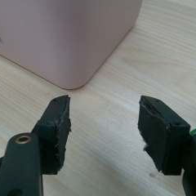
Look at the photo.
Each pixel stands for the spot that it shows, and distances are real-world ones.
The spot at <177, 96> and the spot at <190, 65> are 2 inches apart.
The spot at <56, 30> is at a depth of 4 inches.
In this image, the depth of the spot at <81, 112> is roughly 6 inches.
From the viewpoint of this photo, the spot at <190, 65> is 8 inches away.
